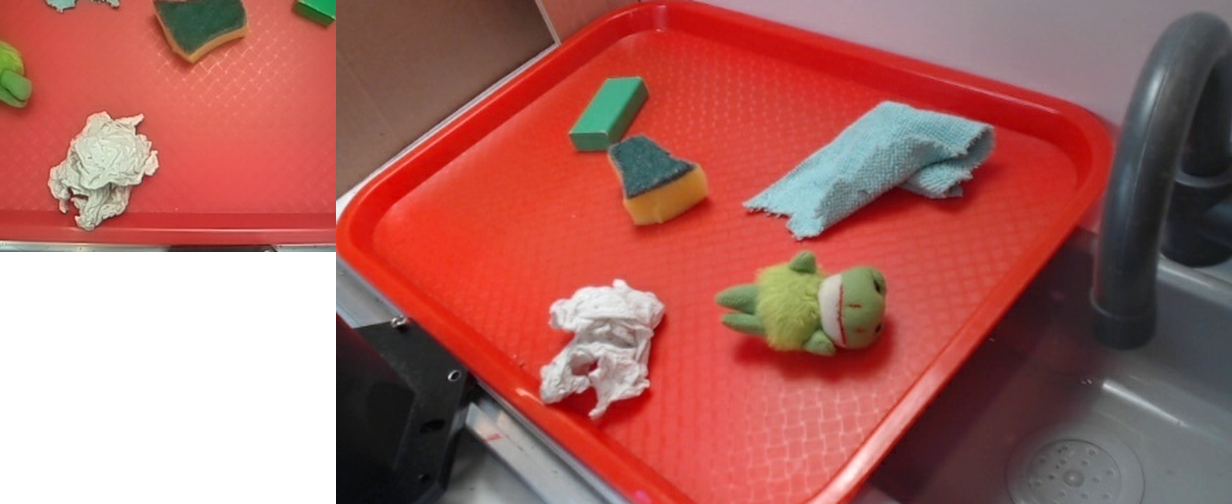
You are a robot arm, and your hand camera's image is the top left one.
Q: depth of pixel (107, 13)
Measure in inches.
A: 11.4in
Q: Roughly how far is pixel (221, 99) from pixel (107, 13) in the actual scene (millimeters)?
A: 99mm
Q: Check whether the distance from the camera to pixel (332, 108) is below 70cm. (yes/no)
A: Yes
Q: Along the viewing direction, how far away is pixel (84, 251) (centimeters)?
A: 28.0cm
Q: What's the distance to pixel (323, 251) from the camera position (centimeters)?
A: 27.8cm
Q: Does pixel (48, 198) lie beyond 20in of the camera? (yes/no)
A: No
